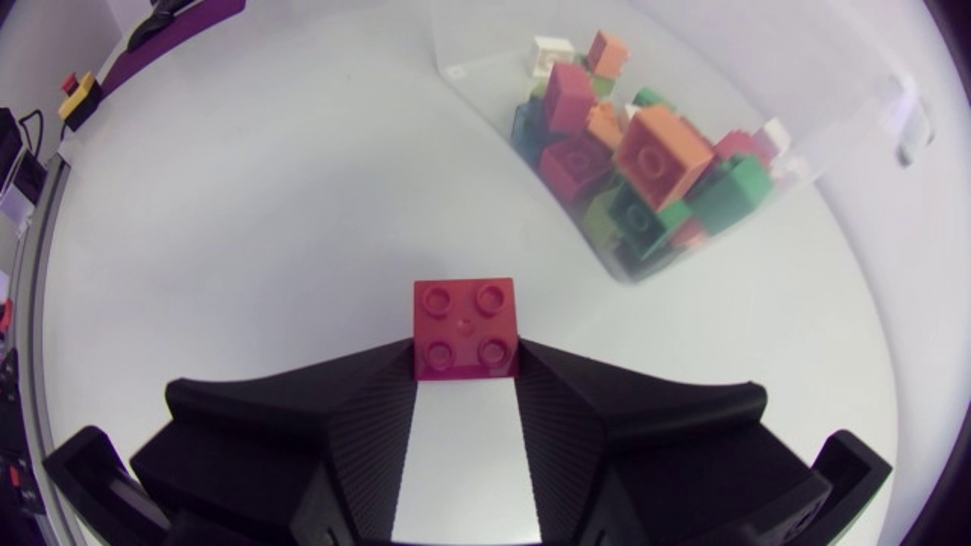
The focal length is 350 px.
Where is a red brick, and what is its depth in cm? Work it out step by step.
Pixel: (468, 329)
Endpoints: (413, 330), (517, 328)
Size in the image = sqrt((517 - 413)^2 + (330 - 328)^2) = 104 px
Physical size ≈ 3.0 cm
Depth = focal length * physical size / size in the image = 350 * 3.0 / 104 = 10.1 cm
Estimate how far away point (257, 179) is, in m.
0.201
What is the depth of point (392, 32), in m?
0.290
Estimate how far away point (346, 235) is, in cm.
18.7
